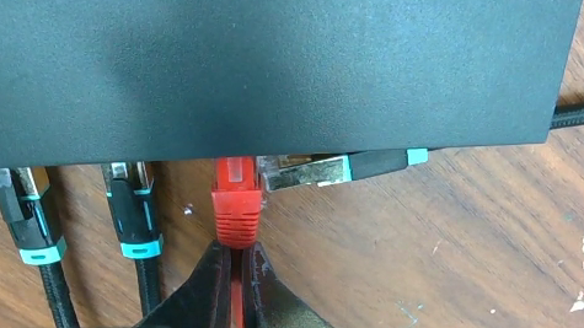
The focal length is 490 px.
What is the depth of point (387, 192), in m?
0.14
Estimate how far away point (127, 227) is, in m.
0.14
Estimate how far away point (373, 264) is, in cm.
15.6
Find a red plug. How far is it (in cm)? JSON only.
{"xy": [237, 193], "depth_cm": 12.3}
